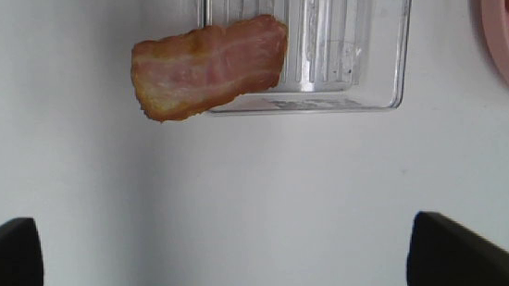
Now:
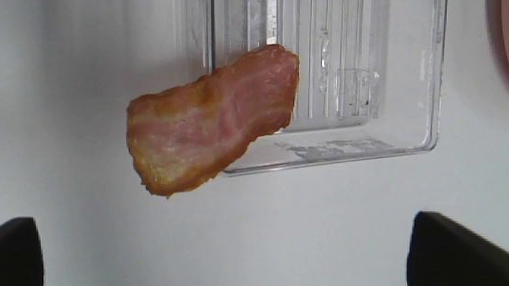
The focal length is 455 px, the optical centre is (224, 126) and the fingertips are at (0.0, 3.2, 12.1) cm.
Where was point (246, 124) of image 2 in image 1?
[236, 79]
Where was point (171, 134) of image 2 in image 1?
[166, 73]
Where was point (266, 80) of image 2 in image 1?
[258, 45]
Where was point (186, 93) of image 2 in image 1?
[179, 41]
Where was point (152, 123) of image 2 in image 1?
[150, 62]
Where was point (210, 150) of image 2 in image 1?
[199, 91]
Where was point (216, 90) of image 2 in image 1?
[205, 43]
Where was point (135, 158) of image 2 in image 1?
[136, 89]
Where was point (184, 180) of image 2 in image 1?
[176, 111]
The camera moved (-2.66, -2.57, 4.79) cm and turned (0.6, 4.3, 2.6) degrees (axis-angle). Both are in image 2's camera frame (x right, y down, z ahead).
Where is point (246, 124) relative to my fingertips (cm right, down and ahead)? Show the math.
Same point in image 1: (236, 79)
Lens distortion: small
With the camera's turn undone = (236, 79) rotated by (-0.6, -4.3, -2.6) degrees = (200, 84)
Shift in x = 200 − 246 = -46 px
Pixels from centre = 200 − 224 = -24 px
Depth = (focal length × move right − pixels from centre × move ahead) ÷ shift = (455 × (-2.66) − (-24) × 4.79) ÷ (-46) = (-1210.3 − (-114.96)) ÷ (-46) = -1095.34 ÷ (-46) = 23.8 cm
Right of the camera = (x − centre x) × depth ÷ focal length = (246 − 224) × 23.8 ÷ 455 = 1.2 cm
Down from the camera = (y − centre y) × depth ÷ focal length = (124 − 126) × 23.8 ÷ 455 = -0.1 cm
Offset = (right, down, depth) − fingertips = (1.2, -0.1, 23.8) − (0.0, 3.2, 12.1) = (1.2, -3.3, 11.7) cm
Is that point where the fingertips would close? no
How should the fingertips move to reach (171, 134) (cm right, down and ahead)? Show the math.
Same point in image 1: (166, 73)
Lens distortion: small
With the camera's turn undone = (166, 73) rotated by (-0.6, -4.3, -2.6) degrees = (129, 81)
Shift in y = 81 − 134 = -53 px
Pixels from centre = 81 − 126 = -45 px
Depth = (focal length × move down − pixels from centre × move ahead) ÷ shift = (455 × (-2.57) − (-45) × 4.79) ÷ (-53) = (-1169.35 − (-215.55)) ÷ (-53) = -953.8 ÷ (-53) = 18.0 cm
Right of the camera = (x − centre x) × depth ÷ focal length = (171 − 224) × 18.0 ÷ 455 = -2.1 cm
Down from the camera = (y − centre y) × depth ÷ focal length = (134 − 126) × 18.0 ÷ 455 = 0.3 cm
Offset = (right, down, depth) − fingertips = (-2.1, 0.3, 18.0) − (0.0, 3.2, 12.1) = (-2.1, -2.9, 5.9) cm
Is that point where the fingertips would close? no
